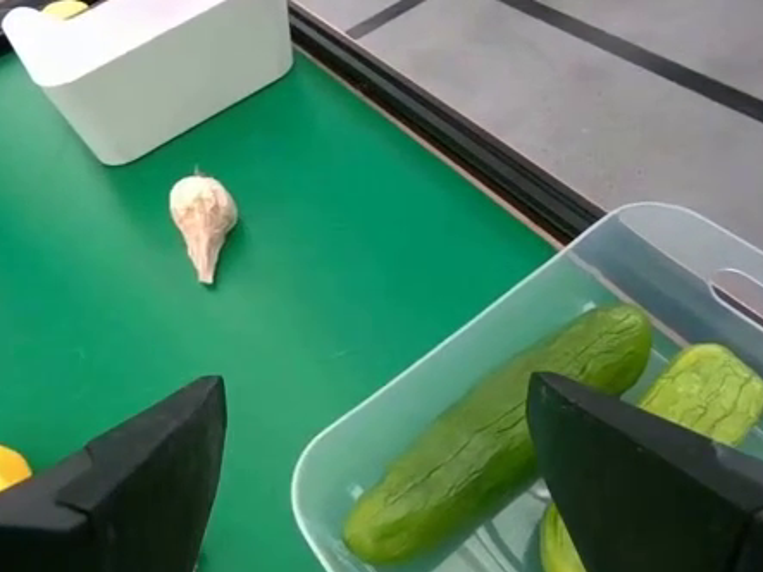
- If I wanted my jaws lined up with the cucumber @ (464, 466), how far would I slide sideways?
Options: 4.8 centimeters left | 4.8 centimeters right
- 4.8 centimeters right
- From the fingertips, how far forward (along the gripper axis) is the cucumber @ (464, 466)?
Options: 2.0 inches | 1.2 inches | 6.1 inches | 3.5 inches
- 3.5 inches
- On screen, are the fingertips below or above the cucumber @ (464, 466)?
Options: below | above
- above
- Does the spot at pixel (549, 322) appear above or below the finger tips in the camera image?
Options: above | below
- above
